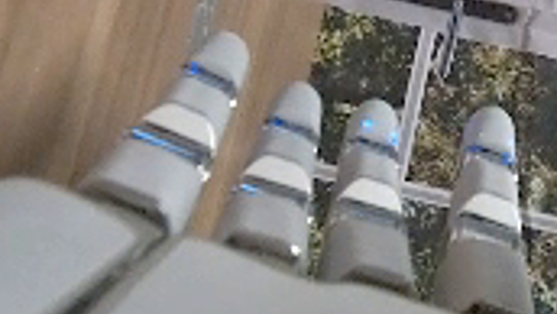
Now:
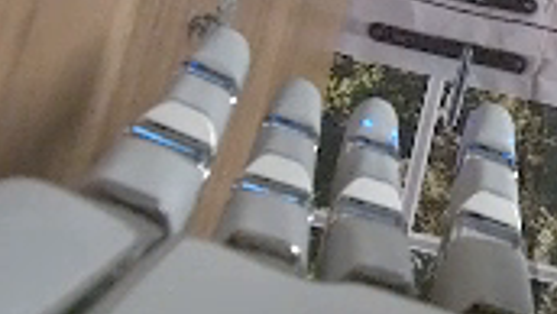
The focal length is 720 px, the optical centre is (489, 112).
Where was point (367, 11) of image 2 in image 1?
out of view
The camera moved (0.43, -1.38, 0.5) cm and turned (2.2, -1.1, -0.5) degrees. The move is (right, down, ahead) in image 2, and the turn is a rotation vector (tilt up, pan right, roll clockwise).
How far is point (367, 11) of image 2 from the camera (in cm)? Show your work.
In image 1: out of view, so can't triangulate
Depth ~ 56.5 cm
